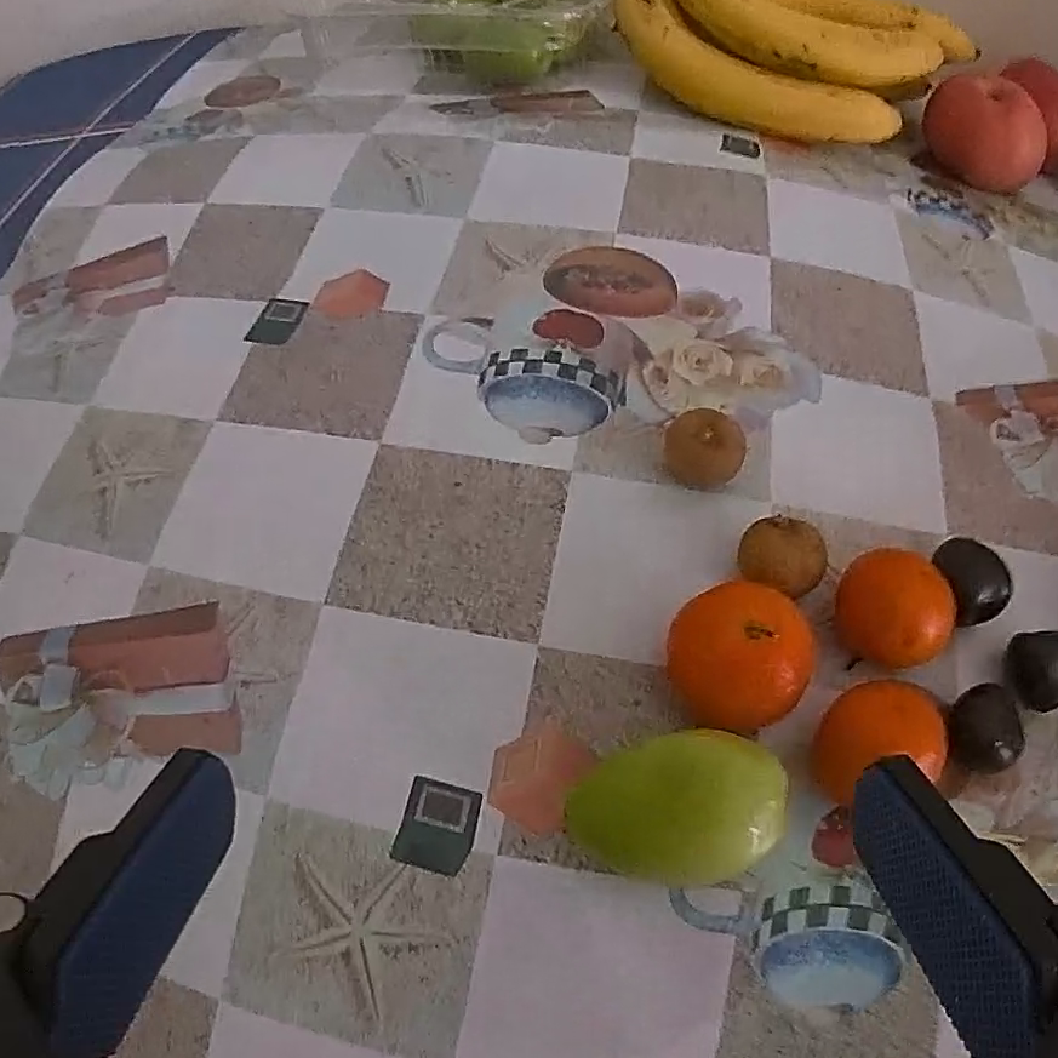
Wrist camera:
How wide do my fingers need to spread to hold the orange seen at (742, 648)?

38 millimetres

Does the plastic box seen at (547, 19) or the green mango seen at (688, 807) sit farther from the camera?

the plastic box

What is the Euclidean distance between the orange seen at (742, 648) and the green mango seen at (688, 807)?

43 millimetres

